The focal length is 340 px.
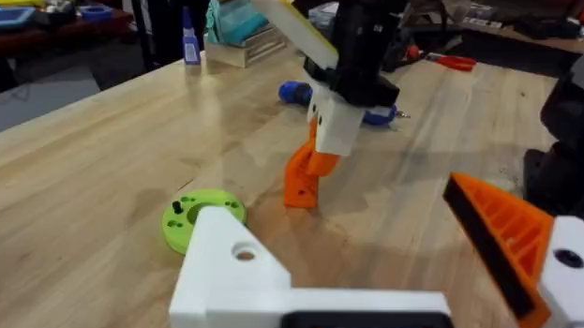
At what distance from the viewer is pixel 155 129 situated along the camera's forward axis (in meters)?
0.542

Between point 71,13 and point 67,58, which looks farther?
point 67,58

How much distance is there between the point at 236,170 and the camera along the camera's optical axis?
470 mm

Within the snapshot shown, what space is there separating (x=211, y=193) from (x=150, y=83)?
0.387 m

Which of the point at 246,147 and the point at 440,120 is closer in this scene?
the point at 246,147

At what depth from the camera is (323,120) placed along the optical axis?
12.80 inches

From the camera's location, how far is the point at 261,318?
0.091 metres

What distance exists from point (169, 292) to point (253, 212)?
13.0cm

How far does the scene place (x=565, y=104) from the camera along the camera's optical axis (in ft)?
1.193

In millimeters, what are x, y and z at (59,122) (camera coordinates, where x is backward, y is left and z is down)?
(-547, 375, -67)

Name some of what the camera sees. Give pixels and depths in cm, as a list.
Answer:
- blue screwdriver (298, 93): 60.8 cm
- bare white holder (231, 276): 10.3 cm

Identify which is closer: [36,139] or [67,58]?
[36,139]

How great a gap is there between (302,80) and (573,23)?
126.6 cm

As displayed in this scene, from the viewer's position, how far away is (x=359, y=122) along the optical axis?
0.319m

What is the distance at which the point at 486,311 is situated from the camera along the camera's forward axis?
0.320 metres

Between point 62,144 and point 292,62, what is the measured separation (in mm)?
503

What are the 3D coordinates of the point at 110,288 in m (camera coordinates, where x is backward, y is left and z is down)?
(-0.317, 0.171, 0.117)

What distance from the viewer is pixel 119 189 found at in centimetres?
42.7
